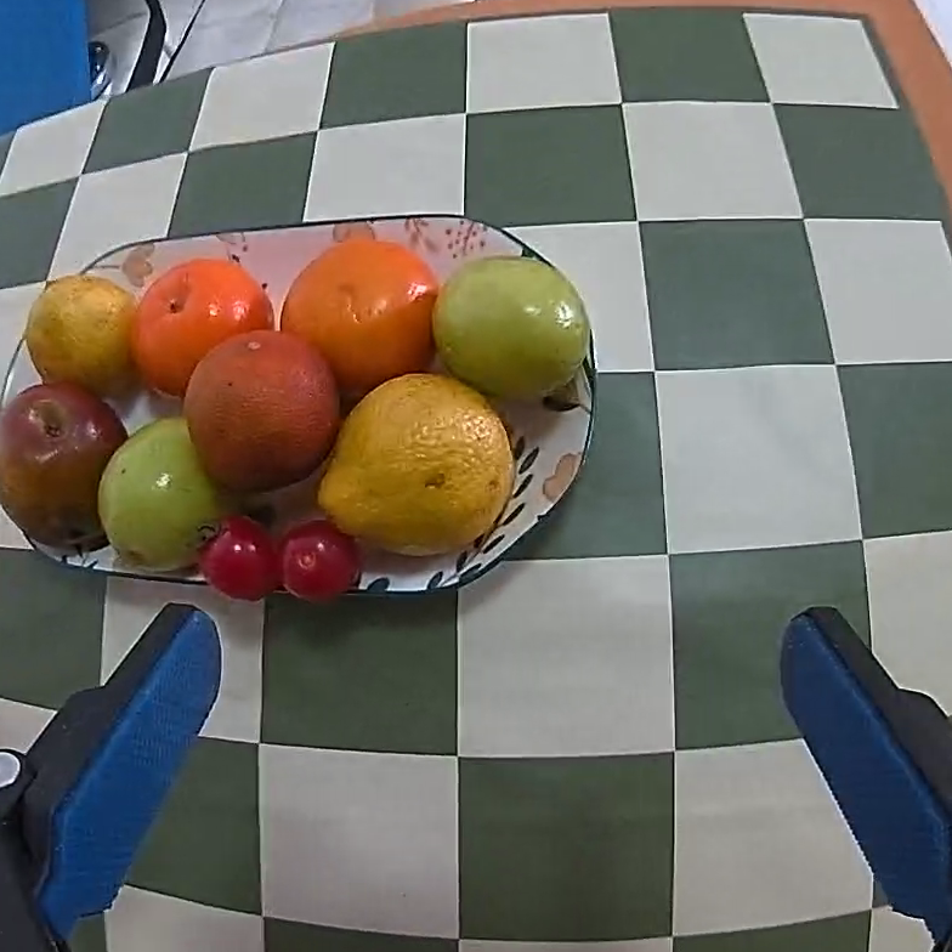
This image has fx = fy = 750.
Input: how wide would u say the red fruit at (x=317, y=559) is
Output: Approx. 2.7 centimetres.
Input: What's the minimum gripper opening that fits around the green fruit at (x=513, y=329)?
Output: Approx. 5.3 centimetres.
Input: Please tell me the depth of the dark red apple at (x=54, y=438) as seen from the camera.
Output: Approx. 25.3 centimetres.
